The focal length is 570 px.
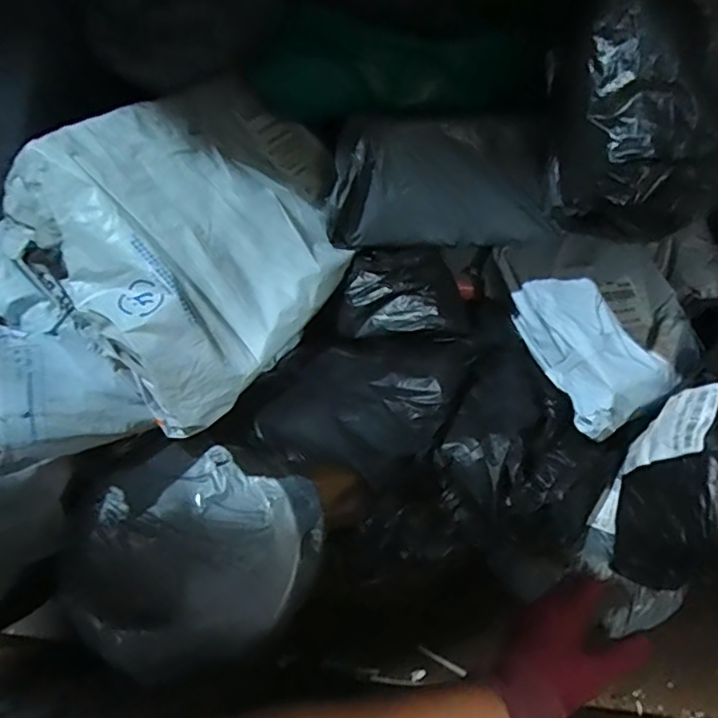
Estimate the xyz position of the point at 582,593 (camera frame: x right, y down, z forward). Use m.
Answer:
(0.180, 0.189, 0.457)

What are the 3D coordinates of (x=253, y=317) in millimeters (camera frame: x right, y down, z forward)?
(-92, -37, 493)

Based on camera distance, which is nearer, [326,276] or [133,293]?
[133,293]

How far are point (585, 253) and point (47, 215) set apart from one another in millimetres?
553

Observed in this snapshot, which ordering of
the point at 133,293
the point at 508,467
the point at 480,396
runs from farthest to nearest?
1. the point at 480,396
2. the point at 508,467
3. the point at 133,293

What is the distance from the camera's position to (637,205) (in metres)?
0.398

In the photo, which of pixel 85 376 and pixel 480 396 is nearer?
pixel 85 376

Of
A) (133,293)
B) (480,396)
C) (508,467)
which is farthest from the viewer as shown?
(480,396)

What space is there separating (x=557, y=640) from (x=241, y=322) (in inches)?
14.13

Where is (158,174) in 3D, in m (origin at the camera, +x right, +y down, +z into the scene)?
(-0.174, -0.160, 0.492)

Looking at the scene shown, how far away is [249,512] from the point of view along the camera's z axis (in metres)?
0.565

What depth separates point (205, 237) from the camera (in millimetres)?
502

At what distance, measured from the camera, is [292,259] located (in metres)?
0.538

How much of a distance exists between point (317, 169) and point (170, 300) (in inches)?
10.32

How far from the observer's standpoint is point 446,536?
552mm

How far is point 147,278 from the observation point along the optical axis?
44.7cm

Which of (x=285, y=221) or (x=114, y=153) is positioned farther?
(x=285, y=221)

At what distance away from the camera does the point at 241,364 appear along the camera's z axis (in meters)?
0.477

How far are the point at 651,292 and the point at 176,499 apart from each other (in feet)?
1.937

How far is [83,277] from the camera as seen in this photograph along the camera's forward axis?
0.467 m

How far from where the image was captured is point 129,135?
1.605ft

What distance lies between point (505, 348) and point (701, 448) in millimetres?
221

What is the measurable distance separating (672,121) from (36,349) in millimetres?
541
